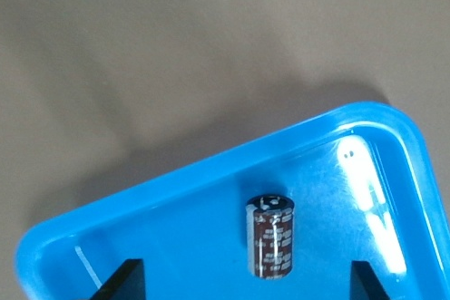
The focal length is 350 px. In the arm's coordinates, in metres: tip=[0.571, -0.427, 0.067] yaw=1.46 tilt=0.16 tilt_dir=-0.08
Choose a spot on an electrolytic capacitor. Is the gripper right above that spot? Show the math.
Electrolytic capacitor: pixel (269, 237)
Spot straight below the gripper: (251, 232)
Offset right in the image ≈ 0.010 m
Offset up in the image ≈ -0.003 m
Image right, in the arm's axes = (cos(yaw), sin(yaw)) = (cos(1.46), sin(1.46)) = (0.111, 0.994)
Image up, in the arm's axes = (-sin(yaw), cos(yaw)) = (-0.994, 0.111)
Move = offset right × image right + offset up × image up = 0.010 × (0.111, 0.994) + (-0.003) × (-0.994, 0.111) = (0.004, 0.010) m
Goal = tip + move = (0.571, -0.427) + (0.004, 0.010) = (0.575, -0.417) m
Distance to move = √(0.004² + 0.010²) = 0.011 m
Lined up (within 0.02 m)? 0.011 < 0.02, so yes
